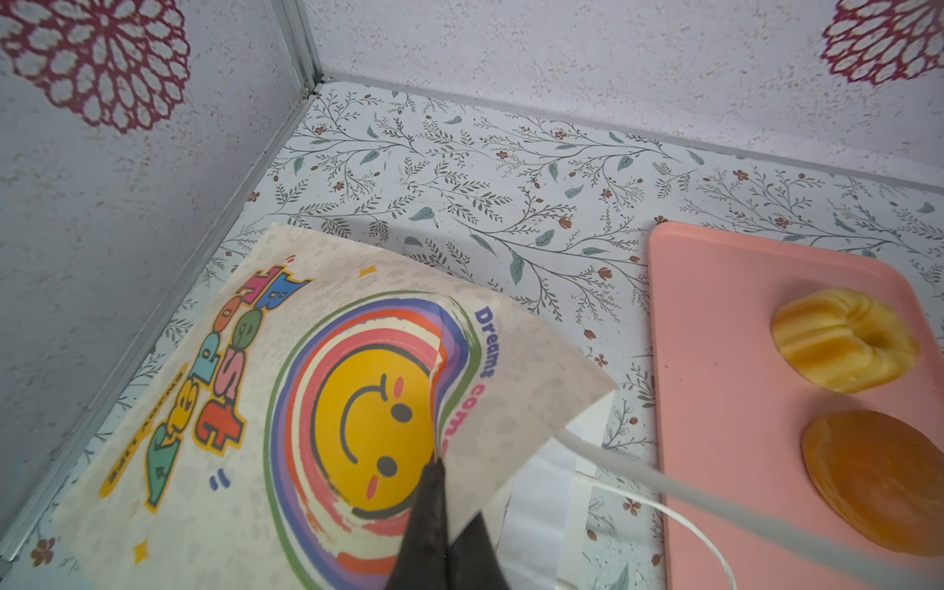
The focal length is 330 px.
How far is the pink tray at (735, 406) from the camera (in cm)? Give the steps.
Actual size ≈ 27.4 cm
Opposite edges: (796, 244), (796, 525)
Size in pixels = 525 − 244 = 281 px
Distance from the camera = focal length × actual size / size in pixels = 330 × 27.4 / 281 = 32.2 cm
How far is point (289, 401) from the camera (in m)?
0.141
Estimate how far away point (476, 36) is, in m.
0.461
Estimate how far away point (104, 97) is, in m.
0.310
